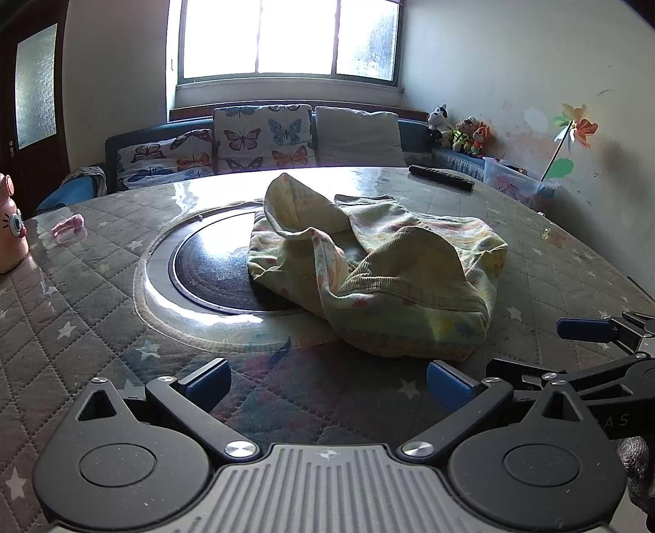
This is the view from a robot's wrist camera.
camera-nearest of the point at (351, 333) and the point at (286, 203): point at (351, 333)
camera-nearest of the point at (102, 180) and the point at (259, 144): point at (102, 180)
camera-nearest of the point at (400, 414) and the point at (241, 242): point at (400, 414)
the point at (434, 135) distance from lens (centimetres): 200.0
the point at (241, 242) ↔ the point at (400, 414) distance (centimetres): 27.0
true distance the point at (351, 333) to the point at (434, 135) (centimetres): 228.3
